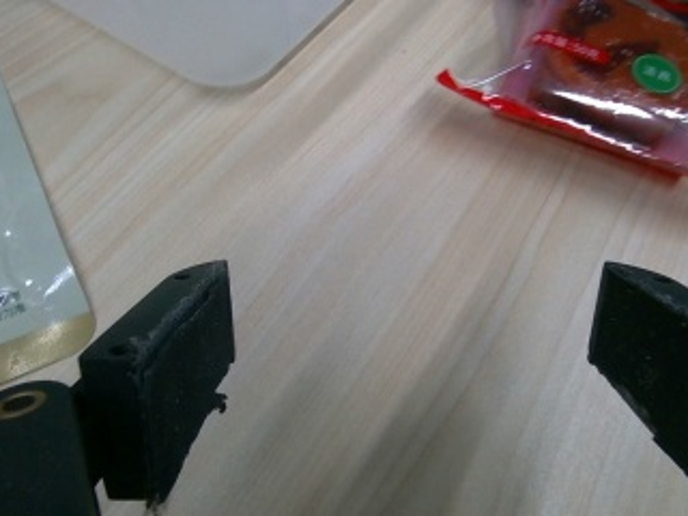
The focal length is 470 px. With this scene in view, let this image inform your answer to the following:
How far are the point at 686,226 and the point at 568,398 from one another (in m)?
0.08

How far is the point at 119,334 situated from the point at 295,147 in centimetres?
11.1

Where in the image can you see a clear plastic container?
(207, 44)

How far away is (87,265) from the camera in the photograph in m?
0.15

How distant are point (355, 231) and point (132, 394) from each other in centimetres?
9.9

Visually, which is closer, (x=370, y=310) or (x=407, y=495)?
(x=407, y=495)

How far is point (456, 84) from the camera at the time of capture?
16.1 centimetres

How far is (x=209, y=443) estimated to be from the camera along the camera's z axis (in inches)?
4.92

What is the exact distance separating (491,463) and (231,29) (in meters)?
0.18

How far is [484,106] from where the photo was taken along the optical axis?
0.18 meters

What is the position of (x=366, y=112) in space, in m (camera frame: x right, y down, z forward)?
(0.009, -0.054, 0.175)

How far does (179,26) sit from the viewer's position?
0.19 metres

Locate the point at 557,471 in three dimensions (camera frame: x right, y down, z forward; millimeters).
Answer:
(58, 58, 121)

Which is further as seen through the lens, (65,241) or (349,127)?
(349,127)

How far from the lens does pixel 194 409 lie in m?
0.08

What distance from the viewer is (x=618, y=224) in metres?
0.15

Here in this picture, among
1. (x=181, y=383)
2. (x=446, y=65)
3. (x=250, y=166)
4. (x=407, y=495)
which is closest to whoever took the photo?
(x=181, y=383)

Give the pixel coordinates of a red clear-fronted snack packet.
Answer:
[613,89]

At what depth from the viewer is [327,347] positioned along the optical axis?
0.14m
